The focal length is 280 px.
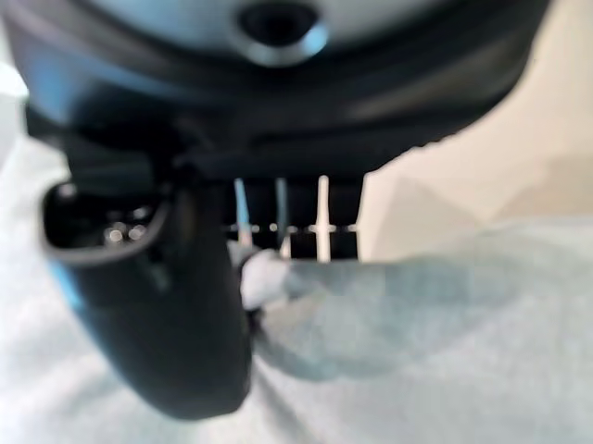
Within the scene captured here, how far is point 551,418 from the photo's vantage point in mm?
111

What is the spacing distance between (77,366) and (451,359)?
0.640 feet

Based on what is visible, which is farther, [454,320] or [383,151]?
[454,320]

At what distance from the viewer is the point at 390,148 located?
0.07 m

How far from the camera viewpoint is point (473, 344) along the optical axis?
0.12 meters

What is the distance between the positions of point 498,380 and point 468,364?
0.040ft

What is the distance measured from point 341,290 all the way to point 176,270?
0.260 ft

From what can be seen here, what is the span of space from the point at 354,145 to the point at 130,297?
6.1 cm

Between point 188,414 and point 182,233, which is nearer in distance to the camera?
point 182,233

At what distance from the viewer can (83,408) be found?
15.0 cm

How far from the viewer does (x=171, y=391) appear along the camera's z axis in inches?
3.54

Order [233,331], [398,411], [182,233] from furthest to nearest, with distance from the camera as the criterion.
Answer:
[398,411]
[233,331]
[182,233]

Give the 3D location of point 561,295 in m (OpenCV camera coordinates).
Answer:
(0.120, 0.029, 0.125)

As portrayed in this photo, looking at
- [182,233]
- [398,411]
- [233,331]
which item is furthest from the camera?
[398,411]

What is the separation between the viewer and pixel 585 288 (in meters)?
0.13

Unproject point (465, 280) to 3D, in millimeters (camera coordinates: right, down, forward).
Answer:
(77, 23, 126)

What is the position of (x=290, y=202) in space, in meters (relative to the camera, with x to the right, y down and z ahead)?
(-0.002, -0.013, 0.128)

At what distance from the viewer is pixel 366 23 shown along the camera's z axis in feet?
0.15

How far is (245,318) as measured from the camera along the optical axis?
102 millimetres

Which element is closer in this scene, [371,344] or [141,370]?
[141,370]

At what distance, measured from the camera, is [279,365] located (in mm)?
127

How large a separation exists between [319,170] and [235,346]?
68 millimetres
